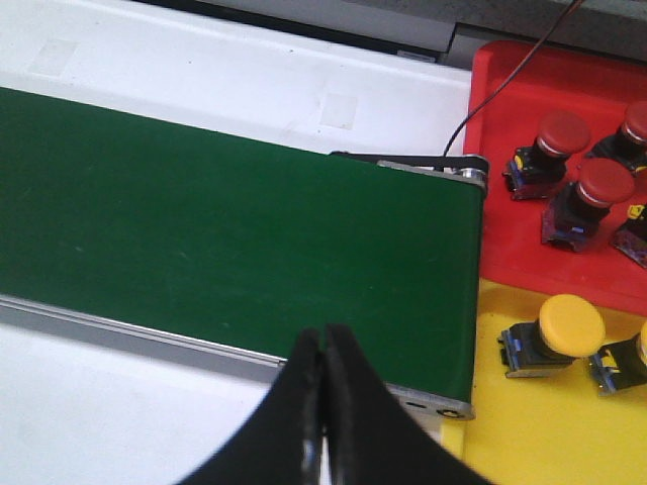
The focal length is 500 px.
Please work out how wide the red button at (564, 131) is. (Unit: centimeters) 3.4 centimeters.
